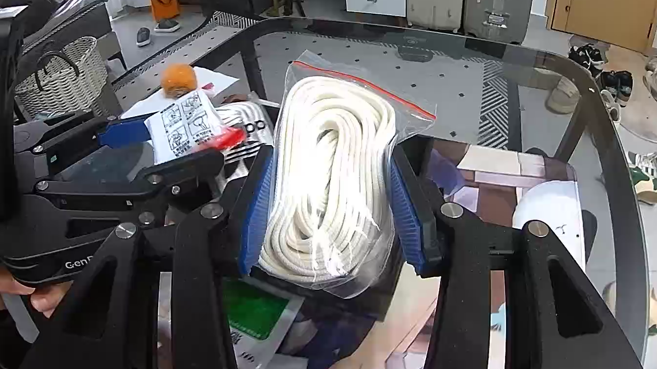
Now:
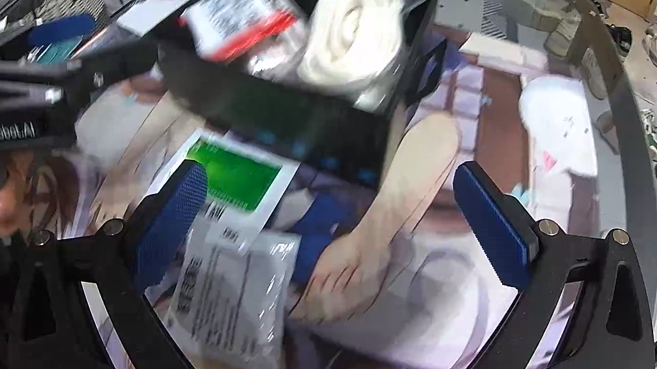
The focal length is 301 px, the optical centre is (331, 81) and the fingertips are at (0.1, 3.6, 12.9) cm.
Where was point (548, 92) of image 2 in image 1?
[543, 201]
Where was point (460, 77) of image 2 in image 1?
[456, 199]
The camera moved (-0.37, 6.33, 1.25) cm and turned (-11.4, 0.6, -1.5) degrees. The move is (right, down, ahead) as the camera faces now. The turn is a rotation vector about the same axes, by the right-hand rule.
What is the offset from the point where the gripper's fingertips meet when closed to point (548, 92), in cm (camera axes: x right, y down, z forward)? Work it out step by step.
Same point in image 1: (543, 201)
Lens distortion: too large to triangulate
Depth by eye ≈ 21.7 cm
Right of the camera ≈ 19.4 cm
Down from the camera ≈ 1.0 cm
From the fingertips = (right, down, depth) − fingertips = (19.4, 1.0, 21.7) − (0.1, 3.6, 12.9) = (19.3, -2.6, 8.8) cm
Would the fingertips close on that exact spot? no
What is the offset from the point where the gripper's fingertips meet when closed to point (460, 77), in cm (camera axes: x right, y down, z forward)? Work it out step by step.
Same point in image 1: (456, 199)
Lens distortion: too large to triangulate
Depth by eye ≈ 23.9 cm
Right of the camera ≈ 11.0 cm
Down from the camera ≈ -0.3 cm
From the fingertips = (right, down, depth) − fingertips = (11.0, -0.3, 23.9) − (0.1, 3.6, 12.9) = (10.9, -3.9, 11.0) cm
Would the fingertips close on that exact spot? no
